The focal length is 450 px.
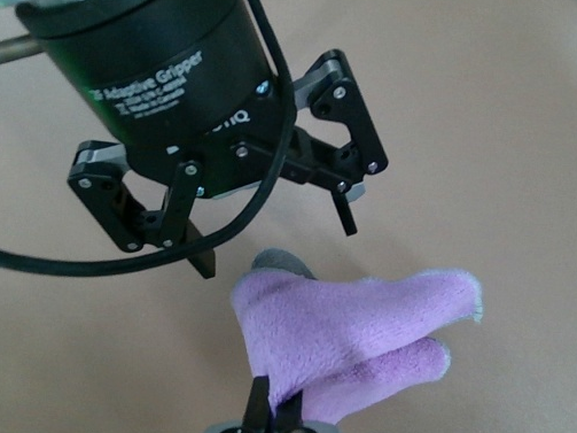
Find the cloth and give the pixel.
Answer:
(357, 324)

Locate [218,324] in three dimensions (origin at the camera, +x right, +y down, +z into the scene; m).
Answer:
(-0.074, 0.115, 0.473)

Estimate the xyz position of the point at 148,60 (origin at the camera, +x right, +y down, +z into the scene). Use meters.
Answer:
(-0.045, -0.050, 0.148)

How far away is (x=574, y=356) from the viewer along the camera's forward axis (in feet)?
1.28

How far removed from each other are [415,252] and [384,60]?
0.23 metres

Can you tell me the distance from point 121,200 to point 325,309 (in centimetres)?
10.7

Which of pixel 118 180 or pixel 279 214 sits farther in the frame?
pixel 279 214

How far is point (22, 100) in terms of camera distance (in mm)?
620

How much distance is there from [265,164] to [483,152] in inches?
13.75

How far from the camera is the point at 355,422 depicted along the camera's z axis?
41.6 centimetres

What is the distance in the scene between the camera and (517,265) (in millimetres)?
423

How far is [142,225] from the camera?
216mm

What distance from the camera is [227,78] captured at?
0.535 feet

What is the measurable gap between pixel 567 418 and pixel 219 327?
34.4 centimetres

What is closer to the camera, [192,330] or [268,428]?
[268,428]

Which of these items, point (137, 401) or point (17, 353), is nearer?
point (137, 401)

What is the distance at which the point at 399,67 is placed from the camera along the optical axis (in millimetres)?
507

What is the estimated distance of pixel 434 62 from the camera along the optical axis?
499 mm
